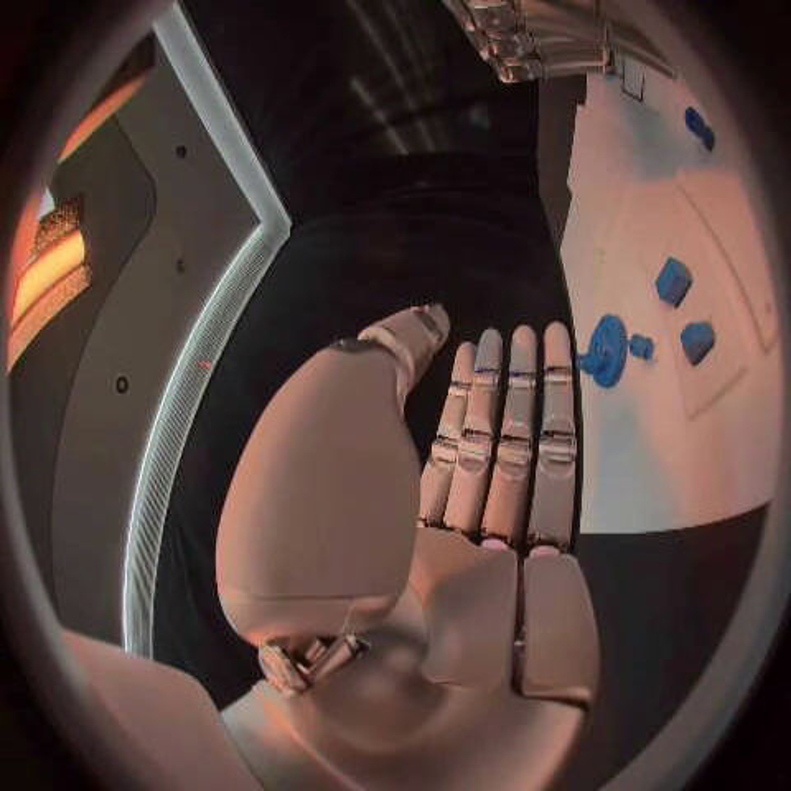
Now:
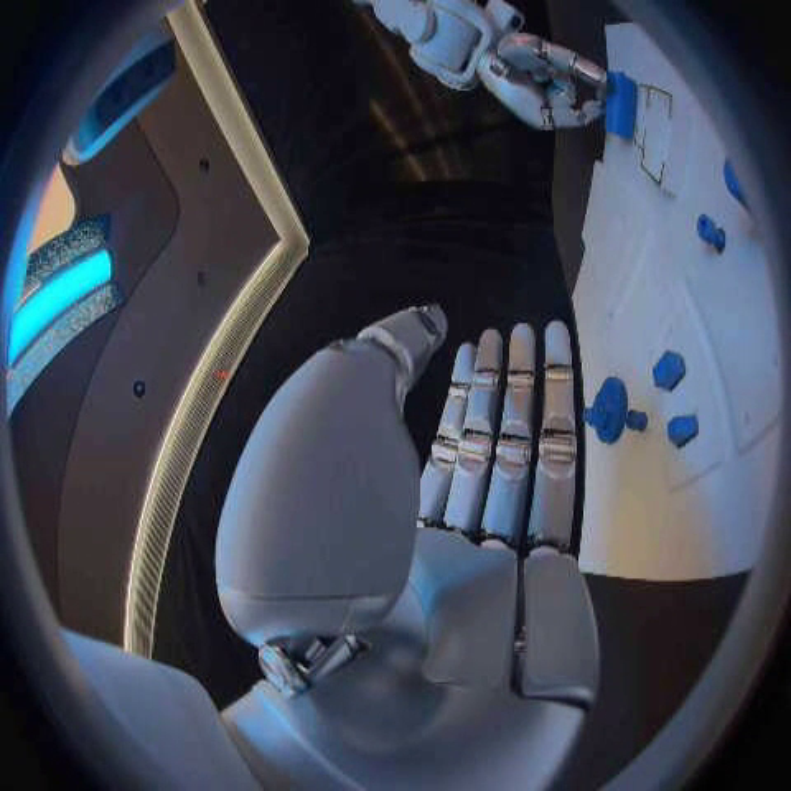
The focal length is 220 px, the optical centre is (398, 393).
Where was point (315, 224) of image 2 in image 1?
[296, 205]
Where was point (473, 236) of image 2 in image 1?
[457, 207]
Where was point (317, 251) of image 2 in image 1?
[299, 232]
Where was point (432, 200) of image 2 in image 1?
[415, 174]
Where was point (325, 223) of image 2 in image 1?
[306, 203]
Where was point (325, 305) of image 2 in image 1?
[307, 284]
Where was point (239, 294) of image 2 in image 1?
[220, 280]
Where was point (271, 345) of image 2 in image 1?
[253, 329]
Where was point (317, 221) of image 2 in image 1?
[298, 202]
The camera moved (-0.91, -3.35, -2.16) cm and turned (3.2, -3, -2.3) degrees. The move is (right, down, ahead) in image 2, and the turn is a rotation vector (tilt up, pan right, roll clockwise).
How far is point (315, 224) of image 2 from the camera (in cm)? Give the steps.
In image 1: (296, 205)
Lens distortion: too large to triangulate
Depth ~ 143.4 cm
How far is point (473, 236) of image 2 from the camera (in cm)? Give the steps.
In image 1: (457, 207)
Lens distortion: too large to triangulate
Depth ~ 90.6 cm
